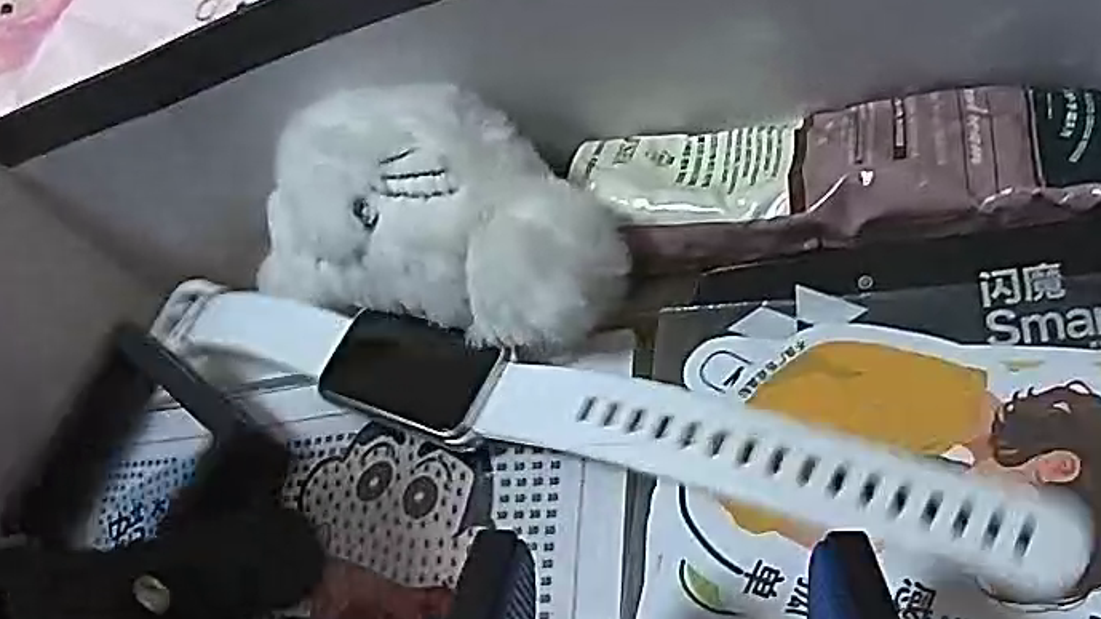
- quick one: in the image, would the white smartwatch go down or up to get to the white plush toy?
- up
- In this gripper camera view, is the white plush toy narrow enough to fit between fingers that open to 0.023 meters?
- no
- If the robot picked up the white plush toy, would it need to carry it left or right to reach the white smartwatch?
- right
